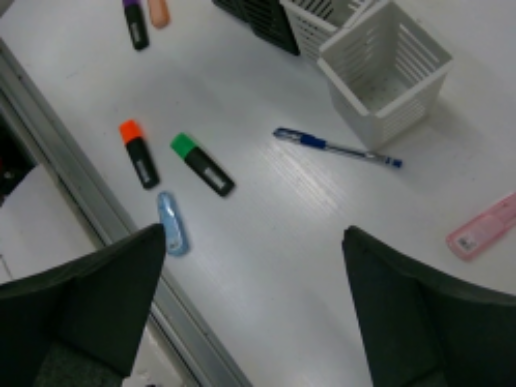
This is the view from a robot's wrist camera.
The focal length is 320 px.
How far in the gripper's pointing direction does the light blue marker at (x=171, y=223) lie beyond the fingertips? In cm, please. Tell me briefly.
14.3 cm along the approach axis.
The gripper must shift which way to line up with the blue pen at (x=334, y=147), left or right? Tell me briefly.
Right, I think.
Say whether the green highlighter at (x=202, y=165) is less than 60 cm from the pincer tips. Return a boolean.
True
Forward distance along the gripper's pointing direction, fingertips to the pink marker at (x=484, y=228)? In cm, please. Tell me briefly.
The pink marker at (x=484, y=228): 8.2 cm.
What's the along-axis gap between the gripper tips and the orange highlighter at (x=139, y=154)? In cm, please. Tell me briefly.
Around 23.4 cm to go.
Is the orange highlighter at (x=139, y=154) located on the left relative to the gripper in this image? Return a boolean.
True
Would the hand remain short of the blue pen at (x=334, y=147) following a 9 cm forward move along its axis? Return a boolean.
True
